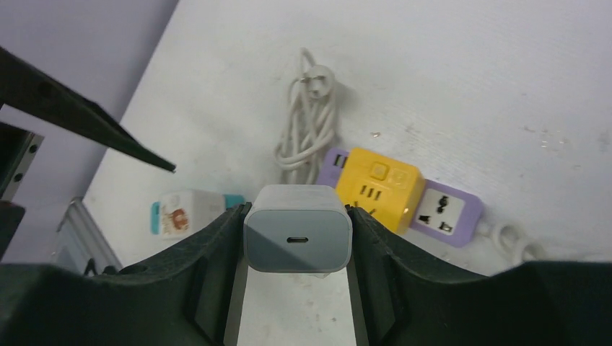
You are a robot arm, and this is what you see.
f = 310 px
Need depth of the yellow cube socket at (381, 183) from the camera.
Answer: 9.8 inches
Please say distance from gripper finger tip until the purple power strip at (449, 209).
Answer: 7.3 inches
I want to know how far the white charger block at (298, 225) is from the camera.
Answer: 4.5 inches
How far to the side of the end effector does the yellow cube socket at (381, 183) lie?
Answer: 2.6 inches right
